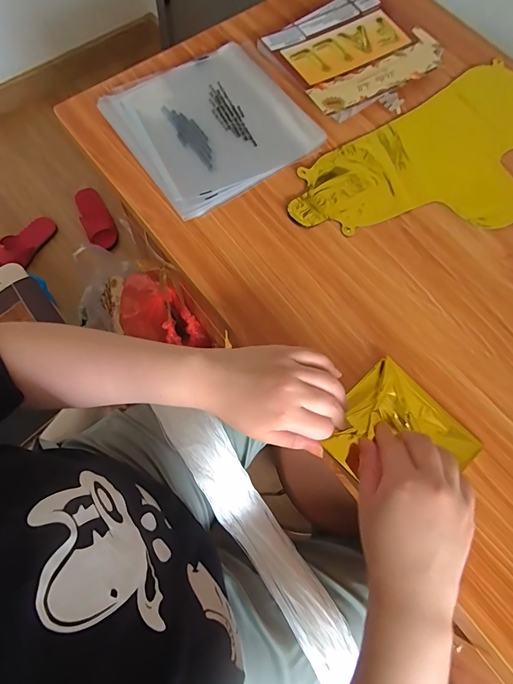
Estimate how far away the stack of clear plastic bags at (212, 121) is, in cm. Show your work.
Edges: (139, 163), (277, 85)
Physical size ≈ 19.7 cm
Apparent size = √((277 − 139)² + (163 − 85)²) = 159 px
Focal length ≈ 390 px
Depth = focal length × physical size ÷ apparent size = 390 × 19.7 ÷ 159 = 48.3 cm
